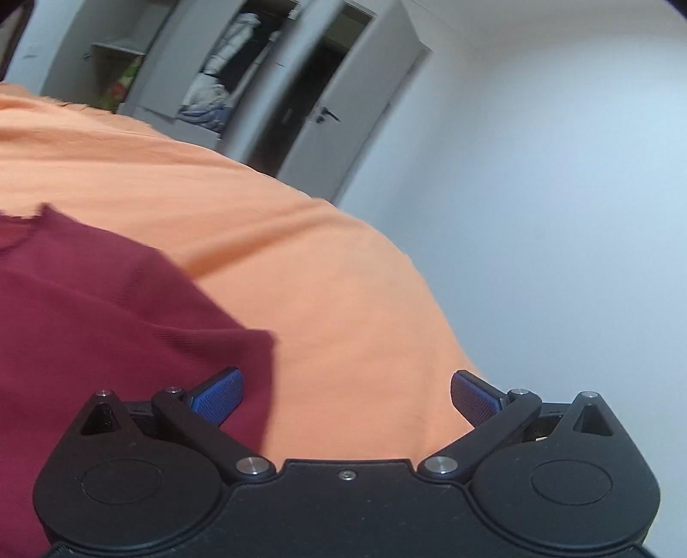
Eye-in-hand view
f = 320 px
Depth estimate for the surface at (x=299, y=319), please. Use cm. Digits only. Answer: 21.8
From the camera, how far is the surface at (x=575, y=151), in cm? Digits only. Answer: 111.5
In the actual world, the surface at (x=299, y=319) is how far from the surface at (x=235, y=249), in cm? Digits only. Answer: 9.1
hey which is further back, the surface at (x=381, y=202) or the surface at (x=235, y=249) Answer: surface at (x=381, y=202)
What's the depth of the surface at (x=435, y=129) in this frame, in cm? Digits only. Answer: 235.6
